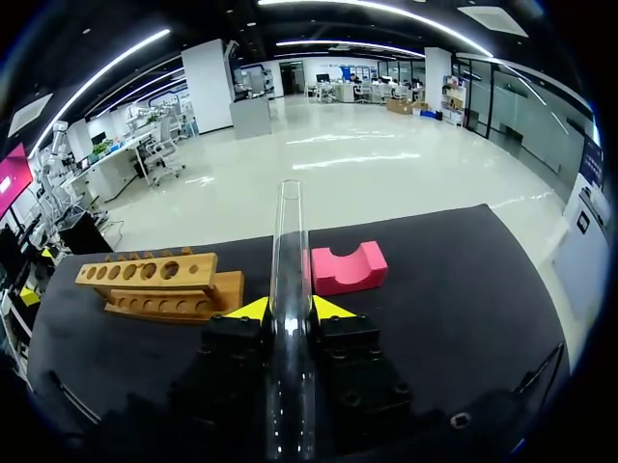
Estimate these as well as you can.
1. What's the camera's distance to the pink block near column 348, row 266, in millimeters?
222 millimeters
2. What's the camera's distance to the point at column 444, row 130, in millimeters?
3440 millimeters
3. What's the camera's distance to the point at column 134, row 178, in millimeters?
2890 millimeters
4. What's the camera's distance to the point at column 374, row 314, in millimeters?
196 millimeters
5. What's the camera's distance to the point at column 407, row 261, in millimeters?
245 millimeters
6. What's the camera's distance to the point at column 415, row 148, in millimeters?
2641 millimeters
